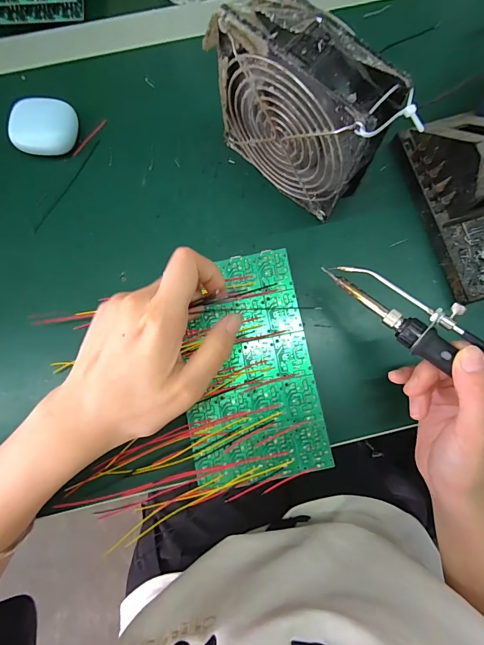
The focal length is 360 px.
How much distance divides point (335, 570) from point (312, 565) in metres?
0.018

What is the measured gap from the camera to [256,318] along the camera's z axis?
11.33 inches

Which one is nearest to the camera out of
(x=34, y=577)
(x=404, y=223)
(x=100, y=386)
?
(x=100, y=386)

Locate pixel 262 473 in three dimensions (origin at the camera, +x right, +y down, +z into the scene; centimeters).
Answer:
(1.5, 11.2, 26.6)

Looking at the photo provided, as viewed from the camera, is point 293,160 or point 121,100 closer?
point 293,160

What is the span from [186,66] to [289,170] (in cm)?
15.3

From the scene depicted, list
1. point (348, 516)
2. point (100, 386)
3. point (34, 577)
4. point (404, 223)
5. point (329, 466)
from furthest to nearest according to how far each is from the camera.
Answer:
point (34, 577) → point (348, 516) → point (404, 223) → point (329, 466) → point (100, 386)

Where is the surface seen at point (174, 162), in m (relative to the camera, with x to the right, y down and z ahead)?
(-0.061, -0.145, 0.326)

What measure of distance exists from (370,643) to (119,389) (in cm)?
21.0

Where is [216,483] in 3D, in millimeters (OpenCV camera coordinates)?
(-18, 119, 265)

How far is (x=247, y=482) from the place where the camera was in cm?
26.5

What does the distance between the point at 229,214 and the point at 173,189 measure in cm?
5.5

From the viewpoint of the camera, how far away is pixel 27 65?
0.343 m

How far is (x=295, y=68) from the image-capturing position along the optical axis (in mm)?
204

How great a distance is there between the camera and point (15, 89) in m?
0.340

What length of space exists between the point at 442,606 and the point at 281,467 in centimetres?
14.7

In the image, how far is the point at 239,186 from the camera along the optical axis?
32.2cm

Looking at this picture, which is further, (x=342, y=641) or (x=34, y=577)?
(x=34, y=577)

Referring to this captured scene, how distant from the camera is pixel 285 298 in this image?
11.38 inches

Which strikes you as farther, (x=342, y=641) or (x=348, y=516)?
(x=348, y=516)

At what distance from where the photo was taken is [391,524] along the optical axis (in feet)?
1.260

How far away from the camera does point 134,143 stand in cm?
32.8

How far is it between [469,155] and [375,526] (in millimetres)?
363
